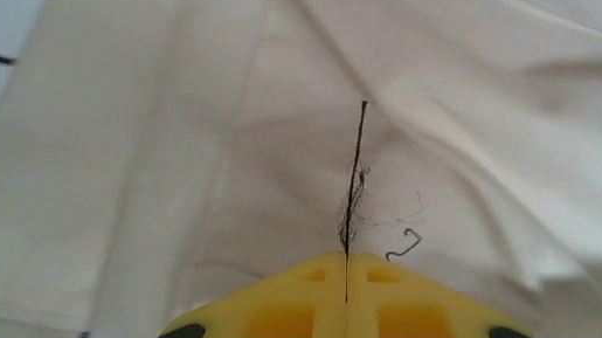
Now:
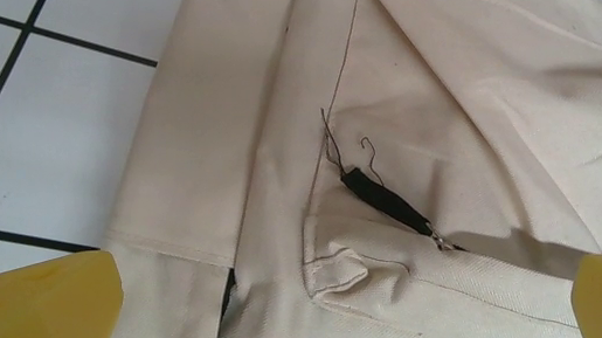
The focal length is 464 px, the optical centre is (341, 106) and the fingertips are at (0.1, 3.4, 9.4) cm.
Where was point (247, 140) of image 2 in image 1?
[122, 164]
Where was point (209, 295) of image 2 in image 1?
out of view
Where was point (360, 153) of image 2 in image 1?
[264, 182]
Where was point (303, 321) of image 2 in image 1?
out of view
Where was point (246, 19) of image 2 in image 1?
[126, 11]
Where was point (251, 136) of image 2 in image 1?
[129, 158]
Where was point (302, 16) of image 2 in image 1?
[194, 9]
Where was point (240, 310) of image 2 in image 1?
out of view
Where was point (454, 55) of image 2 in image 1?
[391, 55]
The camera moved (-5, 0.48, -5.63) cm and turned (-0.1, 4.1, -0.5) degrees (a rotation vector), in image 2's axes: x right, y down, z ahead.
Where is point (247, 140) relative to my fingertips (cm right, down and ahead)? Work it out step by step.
In image 1: (122, 164)
Lens distortion: small
Corrected for the turn = (122, 164) rotated by (0.1, -4.1, 0.5) degrees = (79, 163)
Parallax in x = 79 - 247 = -168 px
Pixels from centre = 79 - 341 = -262 px
Depth = (focal length * move right - pixels from centre * move ahead) / parallax = (464 * (-5) - (-262) * (-5.63)) / (-168) = (-2320 - 1475.06) / (-168) = -3795.06 / (-168) = 22.6 cm
Right of the camera = (x - centre x) * depth / focal length = (247 - 341) * 22.6 / 464 = -4.6 cm
Down from the camera = (y - centre y) * depth / focal length = (140 - 106) * 22.6 / 464 = 1.7 cm
From the fingertips = (right, down, depth) - fingertips = (-4.6, 1.7, 22.6) - (0.1, 3.4, 9.4) = (-4.7, -1.7, 13.2) cm
Between the fingers? no
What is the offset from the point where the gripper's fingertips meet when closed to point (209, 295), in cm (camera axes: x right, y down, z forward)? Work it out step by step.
In image 1: out of view, so can't triangulate
Estimated depth: about 20.2 cm
Right of the camera = (x - centre x) * depth / focal length = (209 - 341) * 20.2 / 464 = -5.7 cm
Down from the camera = (y - centre y) * depth / focal length = (295 - 106) * 20.2 / 464 = 8.2 cm
From the fingertips = (right, down, depth) - fingertips = (-5.7, 8.2, 20.2) - (0.1, 3.4, 9.4) = (-5.8, 4.8, 10.8) cm
Between the fingers? no
